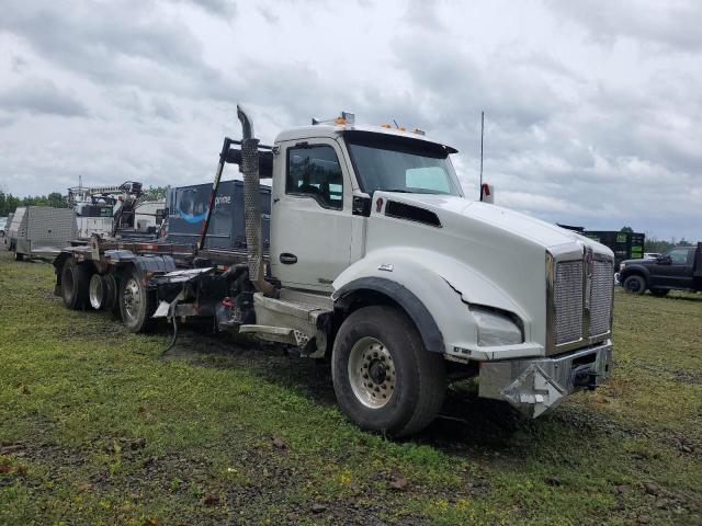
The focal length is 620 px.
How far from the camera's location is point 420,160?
262 inches

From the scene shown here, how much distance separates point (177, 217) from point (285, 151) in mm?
4665

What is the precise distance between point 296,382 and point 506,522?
344 centimetres

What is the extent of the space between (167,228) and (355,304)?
20.8 ft

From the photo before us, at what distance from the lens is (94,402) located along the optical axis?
5.84 m

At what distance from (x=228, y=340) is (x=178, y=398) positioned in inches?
123

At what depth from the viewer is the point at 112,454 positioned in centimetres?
469

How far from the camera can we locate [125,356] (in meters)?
7.68

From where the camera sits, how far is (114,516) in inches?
147

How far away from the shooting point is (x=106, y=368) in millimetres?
7062

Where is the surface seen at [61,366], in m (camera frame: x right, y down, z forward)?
(-3.26, 1.17, 6.96)

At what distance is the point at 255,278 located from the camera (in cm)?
713

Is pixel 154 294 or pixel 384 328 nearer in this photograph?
pixel 384 328

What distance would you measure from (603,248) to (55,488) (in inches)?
195

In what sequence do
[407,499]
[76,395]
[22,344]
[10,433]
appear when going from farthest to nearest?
[22,344] > [76,395] > [10,433] > [407,499]

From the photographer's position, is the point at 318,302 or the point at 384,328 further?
the point at 318,302

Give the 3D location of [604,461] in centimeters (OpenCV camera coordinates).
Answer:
(212, 166, 515)

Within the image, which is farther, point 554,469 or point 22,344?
point 22,344

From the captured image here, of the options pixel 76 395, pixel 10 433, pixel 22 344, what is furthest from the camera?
pixel 22 344

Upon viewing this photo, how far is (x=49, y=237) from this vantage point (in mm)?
24062

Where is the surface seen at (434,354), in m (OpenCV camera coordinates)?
(0.69, 0.75, 5.07)

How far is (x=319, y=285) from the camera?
21.4ft

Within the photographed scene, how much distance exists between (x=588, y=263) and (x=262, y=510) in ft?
11.0
